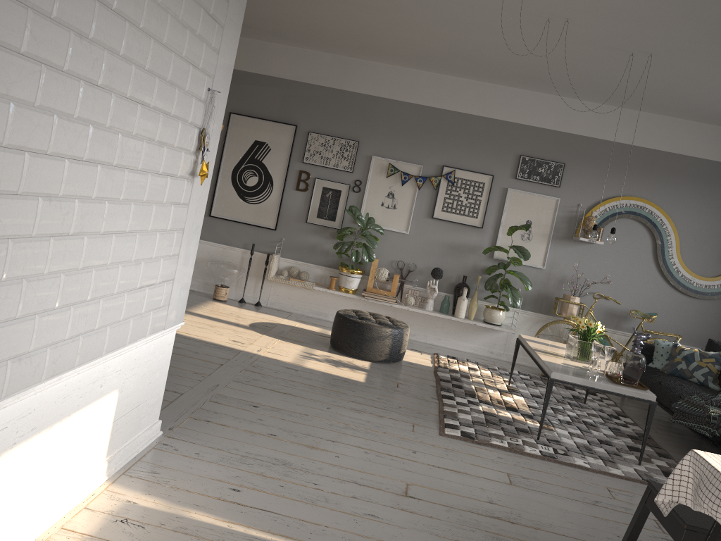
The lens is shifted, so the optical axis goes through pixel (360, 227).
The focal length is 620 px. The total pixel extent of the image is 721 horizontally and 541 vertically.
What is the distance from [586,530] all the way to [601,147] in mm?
4701

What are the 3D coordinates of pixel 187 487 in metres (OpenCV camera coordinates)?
(-0.76, 1.13, 2.73)

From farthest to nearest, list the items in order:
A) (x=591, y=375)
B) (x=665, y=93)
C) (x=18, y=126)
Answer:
1. (x=665, y=93)
2. (x=591, y=375)
3. (x=18, y=126)

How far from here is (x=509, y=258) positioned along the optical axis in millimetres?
6823

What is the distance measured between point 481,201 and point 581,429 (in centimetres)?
287

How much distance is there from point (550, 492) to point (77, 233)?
2890mm

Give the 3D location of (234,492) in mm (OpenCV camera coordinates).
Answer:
(-557, 1172, 2759)

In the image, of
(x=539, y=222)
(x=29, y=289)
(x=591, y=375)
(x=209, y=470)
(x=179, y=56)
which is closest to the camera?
(x=29, y=289)

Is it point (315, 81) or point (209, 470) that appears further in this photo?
point (315, 81)

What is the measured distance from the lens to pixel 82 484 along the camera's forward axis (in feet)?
8.03

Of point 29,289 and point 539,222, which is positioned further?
point 539,222

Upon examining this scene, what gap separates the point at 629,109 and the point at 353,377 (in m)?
4.32

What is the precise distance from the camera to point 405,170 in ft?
23.1

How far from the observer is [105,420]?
2566 millimetres

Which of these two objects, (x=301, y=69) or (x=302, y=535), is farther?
(x=301, y=69)

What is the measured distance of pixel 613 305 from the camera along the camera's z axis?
6874mm

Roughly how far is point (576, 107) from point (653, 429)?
11.2ft

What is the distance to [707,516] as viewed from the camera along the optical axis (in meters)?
2.40

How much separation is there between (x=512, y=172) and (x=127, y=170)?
17.6ft

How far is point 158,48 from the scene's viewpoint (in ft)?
7.52

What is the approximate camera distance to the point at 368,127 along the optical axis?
7102 mm

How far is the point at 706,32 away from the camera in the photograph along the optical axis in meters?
4.25

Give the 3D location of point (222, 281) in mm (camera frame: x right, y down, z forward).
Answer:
(-1526, 593, 6907)
